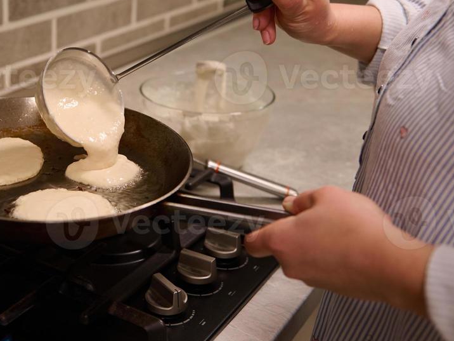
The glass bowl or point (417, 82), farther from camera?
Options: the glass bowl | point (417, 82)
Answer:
the glass bowl
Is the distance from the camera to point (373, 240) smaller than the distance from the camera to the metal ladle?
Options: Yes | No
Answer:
Yes
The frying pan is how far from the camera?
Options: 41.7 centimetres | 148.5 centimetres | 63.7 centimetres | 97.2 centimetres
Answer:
97.2 centimetres
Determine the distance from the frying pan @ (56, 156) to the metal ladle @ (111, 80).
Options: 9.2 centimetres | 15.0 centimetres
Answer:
9.2 centimetres
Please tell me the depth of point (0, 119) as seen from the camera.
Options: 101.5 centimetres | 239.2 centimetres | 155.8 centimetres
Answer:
101.5 centimetres
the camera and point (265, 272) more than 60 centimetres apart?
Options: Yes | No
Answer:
Yes
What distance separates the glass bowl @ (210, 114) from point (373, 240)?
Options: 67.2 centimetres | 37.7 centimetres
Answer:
37.7 centimetres
